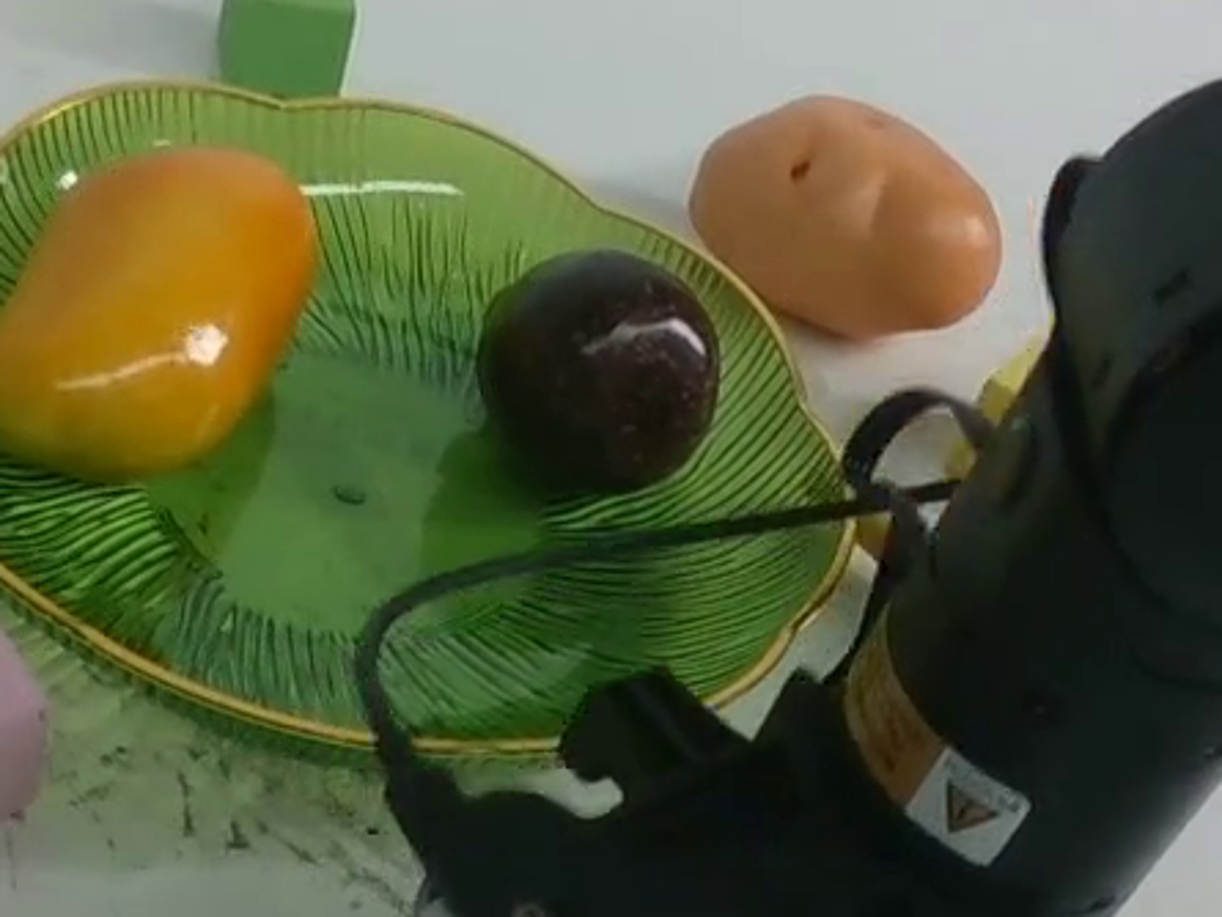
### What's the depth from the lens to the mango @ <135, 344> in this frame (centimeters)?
58.1 cm

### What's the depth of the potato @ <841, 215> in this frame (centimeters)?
70.7 cm

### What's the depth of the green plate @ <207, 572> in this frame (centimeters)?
59.0 cm

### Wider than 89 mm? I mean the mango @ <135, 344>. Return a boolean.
False

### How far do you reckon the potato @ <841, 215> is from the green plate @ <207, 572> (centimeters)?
23.0 cm

